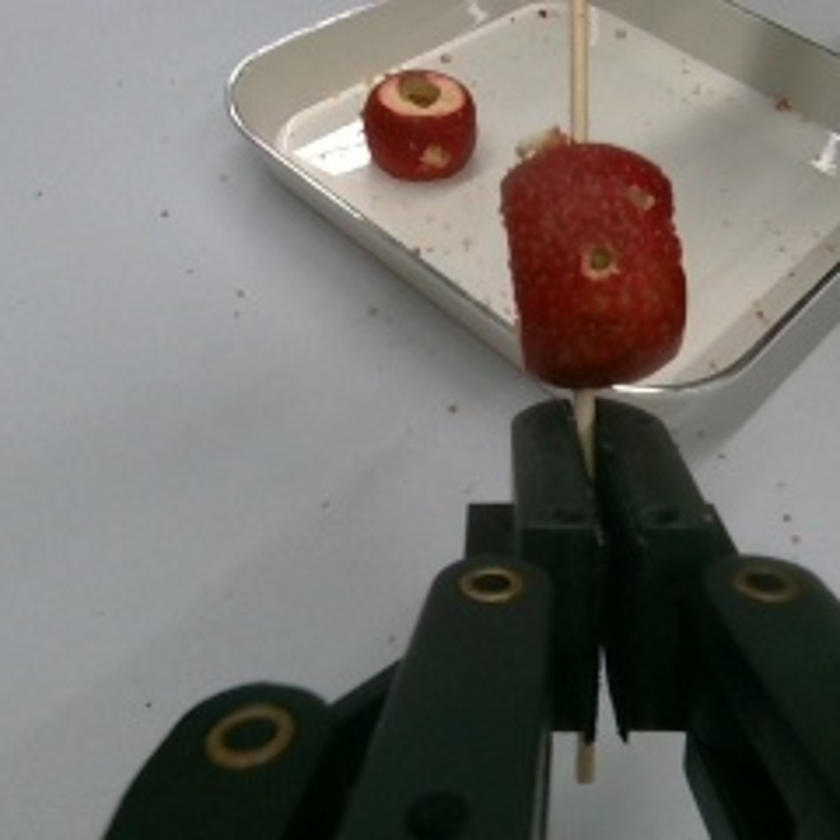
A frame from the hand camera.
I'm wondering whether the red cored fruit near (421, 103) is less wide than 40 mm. yep
